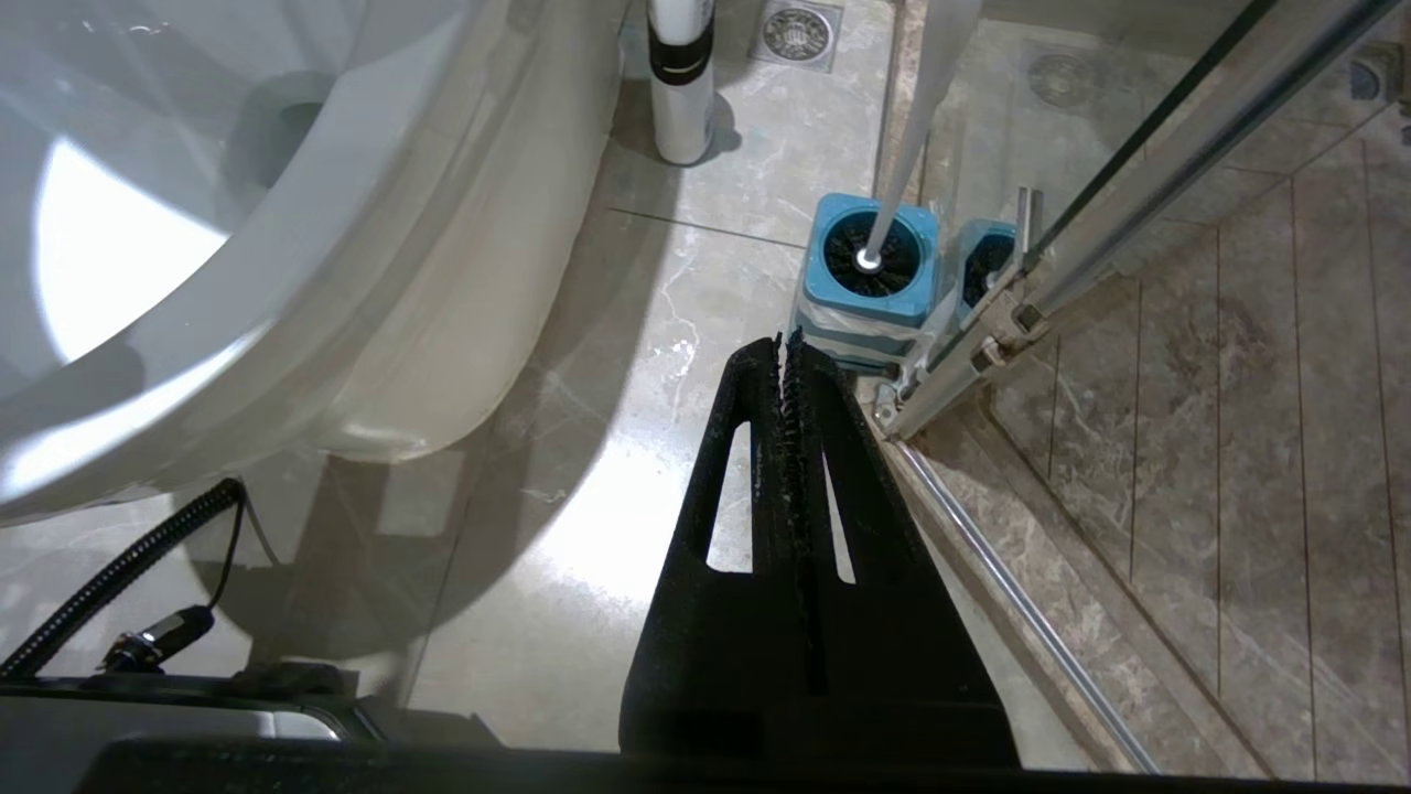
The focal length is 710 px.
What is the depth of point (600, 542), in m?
0.601
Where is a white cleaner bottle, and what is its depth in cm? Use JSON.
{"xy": [678, 147], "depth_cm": 67.9}
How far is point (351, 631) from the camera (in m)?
0.572
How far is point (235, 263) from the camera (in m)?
0.272
